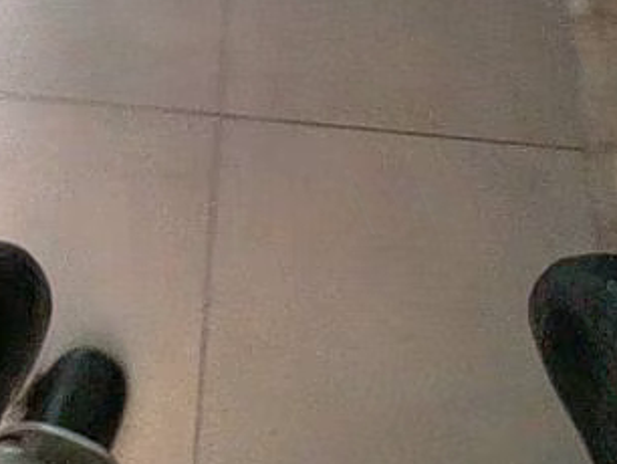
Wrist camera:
- measured depth of pixel x=577, y=329: 10cm.
- pixel x=208, y=182 observed depth: 66cm.
- distance camera to pixel x=271, y=450: 66cm.
- direct distance pixel x=609, y=194–pixel x=327, y=166: 25cm.
